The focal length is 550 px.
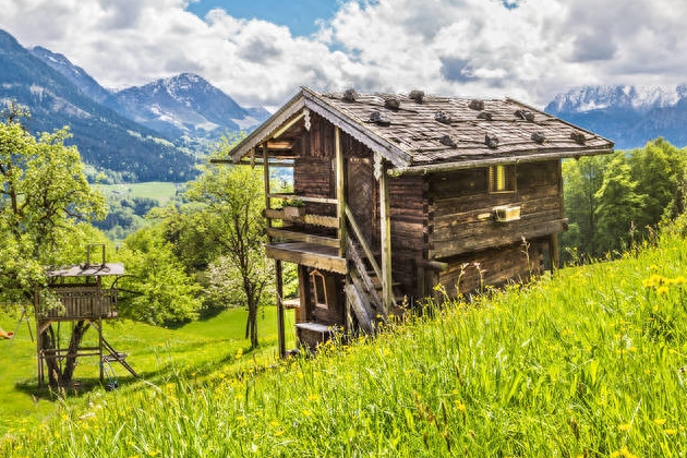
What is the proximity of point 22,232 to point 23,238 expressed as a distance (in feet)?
3.47

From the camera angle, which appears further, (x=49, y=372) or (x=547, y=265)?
(x=49, y=372)

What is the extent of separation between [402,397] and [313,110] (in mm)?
13627

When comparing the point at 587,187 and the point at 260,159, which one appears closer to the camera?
the point at 260,159

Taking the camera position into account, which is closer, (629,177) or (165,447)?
(165,447)

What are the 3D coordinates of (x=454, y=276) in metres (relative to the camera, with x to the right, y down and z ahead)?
(3.42, 1.44, 16.78)

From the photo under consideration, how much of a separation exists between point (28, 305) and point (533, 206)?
23.5 meters

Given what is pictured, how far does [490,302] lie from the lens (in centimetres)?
758

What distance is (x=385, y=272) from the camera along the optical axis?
49.5 feet

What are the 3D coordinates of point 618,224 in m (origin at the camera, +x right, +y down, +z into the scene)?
(32.23, -0.57, 62.35)

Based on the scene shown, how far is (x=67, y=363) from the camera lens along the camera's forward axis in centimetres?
2948

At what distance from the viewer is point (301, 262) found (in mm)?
17920

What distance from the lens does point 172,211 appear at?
36.6 metres

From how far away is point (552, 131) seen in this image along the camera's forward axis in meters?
19.0

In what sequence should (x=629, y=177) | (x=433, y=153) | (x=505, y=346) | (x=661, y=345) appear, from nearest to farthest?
(x=661, y=345) < (x=505, y=346) < (x=433, y=153) < (x=629, y=177)

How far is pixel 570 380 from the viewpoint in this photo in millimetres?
3391

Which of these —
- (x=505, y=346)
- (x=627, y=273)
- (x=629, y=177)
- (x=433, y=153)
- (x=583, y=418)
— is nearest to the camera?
(x=583, y=418)

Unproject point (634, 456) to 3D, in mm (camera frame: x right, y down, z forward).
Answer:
(1068, 832, 1989)

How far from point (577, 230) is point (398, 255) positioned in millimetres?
61129

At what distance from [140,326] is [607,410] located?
176 ft

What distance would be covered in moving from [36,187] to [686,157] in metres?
77.0

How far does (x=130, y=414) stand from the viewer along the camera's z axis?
4.72 meters

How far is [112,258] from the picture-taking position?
43227mm
